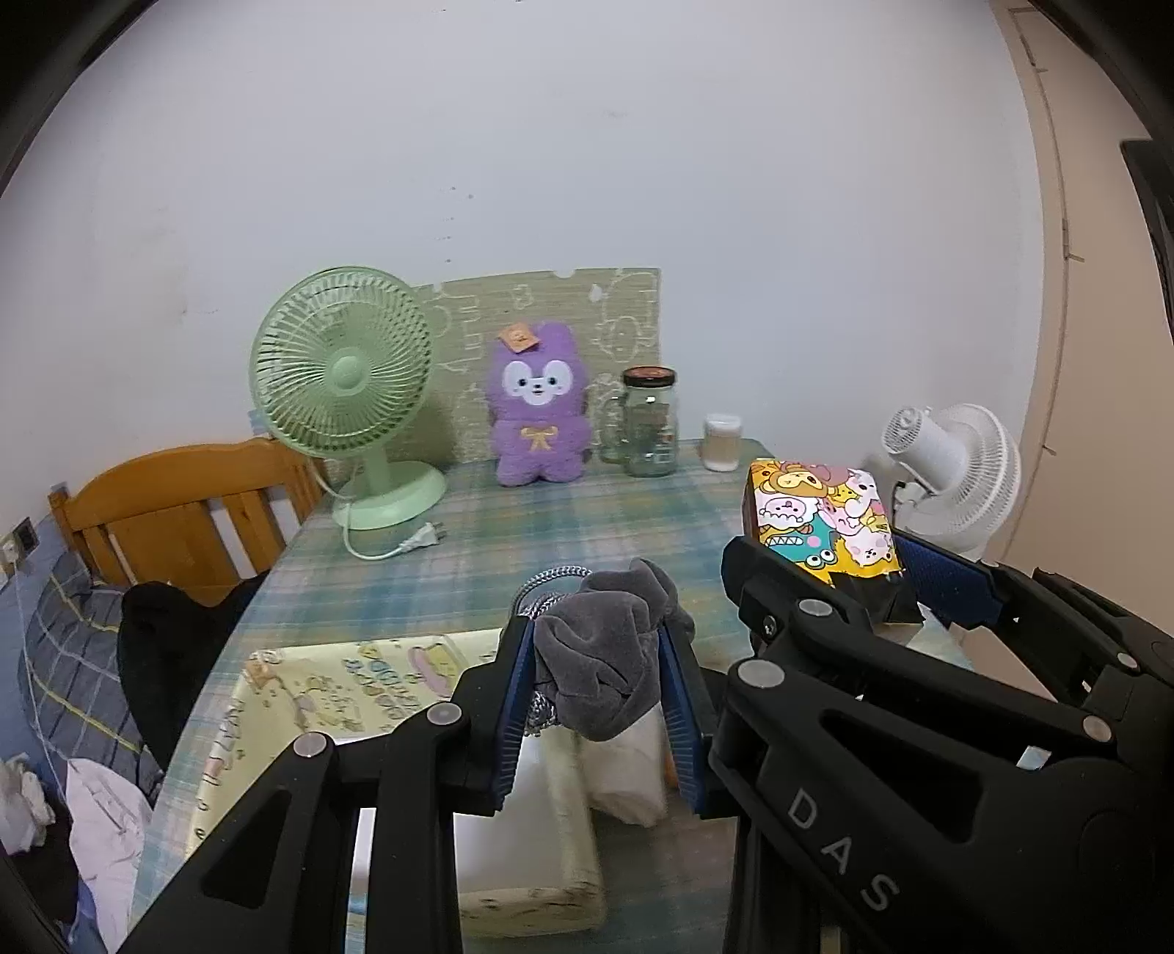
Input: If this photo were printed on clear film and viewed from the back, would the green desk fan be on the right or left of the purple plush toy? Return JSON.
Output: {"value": "right"}
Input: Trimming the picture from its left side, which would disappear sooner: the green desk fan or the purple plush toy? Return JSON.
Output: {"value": "the green desk fan"}
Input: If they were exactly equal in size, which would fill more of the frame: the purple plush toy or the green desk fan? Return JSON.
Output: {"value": "the green desk fan"}
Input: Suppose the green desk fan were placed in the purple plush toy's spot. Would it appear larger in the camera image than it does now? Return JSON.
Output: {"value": "no"}
